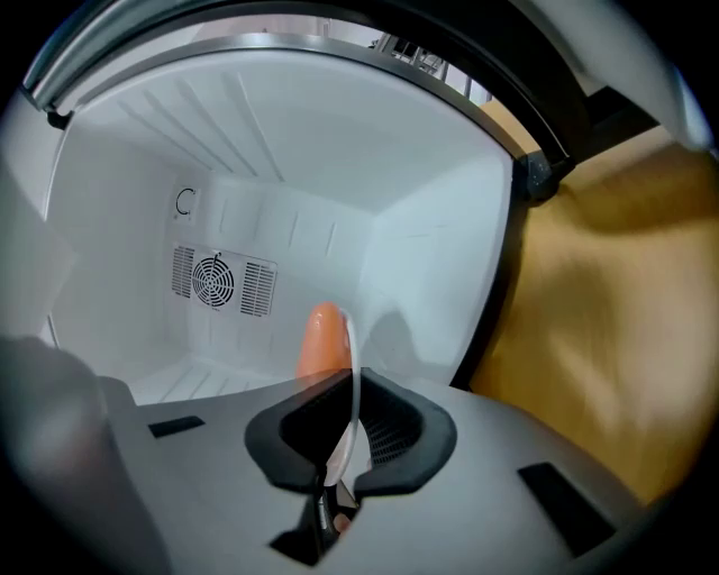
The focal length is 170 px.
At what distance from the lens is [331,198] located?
250mm

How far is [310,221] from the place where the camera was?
0.259 m

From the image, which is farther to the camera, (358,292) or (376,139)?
(358,292)

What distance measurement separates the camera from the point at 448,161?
9.7 cm

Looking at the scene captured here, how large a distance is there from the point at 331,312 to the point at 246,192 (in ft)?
0.836

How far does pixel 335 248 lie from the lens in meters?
0.277

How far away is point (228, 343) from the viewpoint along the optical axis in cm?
26.3

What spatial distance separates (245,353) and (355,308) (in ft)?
0.743

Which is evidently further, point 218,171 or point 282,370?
point 282,370

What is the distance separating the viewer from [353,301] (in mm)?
299

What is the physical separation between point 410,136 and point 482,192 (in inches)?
2.31

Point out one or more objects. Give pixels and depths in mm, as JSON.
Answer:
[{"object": "food", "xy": [324, 343], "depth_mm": 110}, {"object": "plate", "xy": [353, 375], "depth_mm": 100}]

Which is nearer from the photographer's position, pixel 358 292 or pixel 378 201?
pixel 378 201

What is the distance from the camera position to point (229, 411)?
0.048 meters

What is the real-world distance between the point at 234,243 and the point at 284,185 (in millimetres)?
123

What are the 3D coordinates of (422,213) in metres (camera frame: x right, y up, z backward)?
(0.059, 0.066, -0.143)

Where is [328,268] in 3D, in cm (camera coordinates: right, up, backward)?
(-5.0, 2.9, -28.1)

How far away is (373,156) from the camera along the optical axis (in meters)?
0.122
